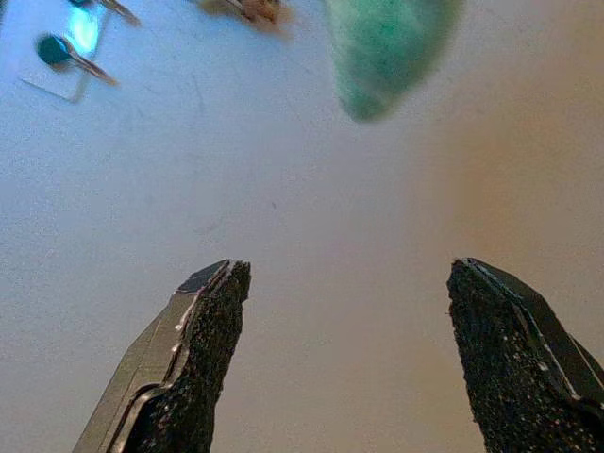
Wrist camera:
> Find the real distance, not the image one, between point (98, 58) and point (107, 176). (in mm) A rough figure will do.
71 millimeters
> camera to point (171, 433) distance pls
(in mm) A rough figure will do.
66 millimeters
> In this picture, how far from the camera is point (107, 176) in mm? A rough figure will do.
241 millimeters
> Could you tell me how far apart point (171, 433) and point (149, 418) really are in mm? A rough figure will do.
5 millimeters
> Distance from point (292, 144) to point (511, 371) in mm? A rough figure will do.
202 millimeters
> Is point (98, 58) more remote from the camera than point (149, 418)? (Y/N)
Y
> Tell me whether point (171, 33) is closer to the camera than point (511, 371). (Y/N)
N
